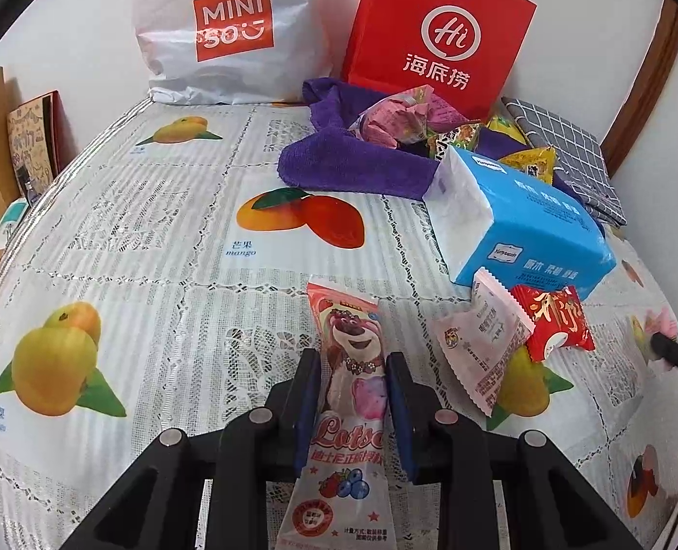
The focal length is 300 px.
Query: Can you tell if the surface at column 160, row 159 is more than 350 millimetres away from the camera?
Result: no
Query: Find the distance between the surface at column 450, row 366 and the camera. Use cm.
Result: 12.6 centimetres
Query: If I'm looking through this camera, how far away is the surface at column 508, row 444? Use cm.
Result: 6.1 centimetres
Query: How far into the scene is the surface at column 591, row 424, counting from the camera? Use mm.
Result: 122 millimetres
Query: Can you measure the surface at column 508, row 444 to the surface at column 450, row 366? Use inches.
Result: 2.5 inches
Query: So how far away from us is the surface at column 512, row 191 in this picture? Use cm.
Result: 16.2 centimetres
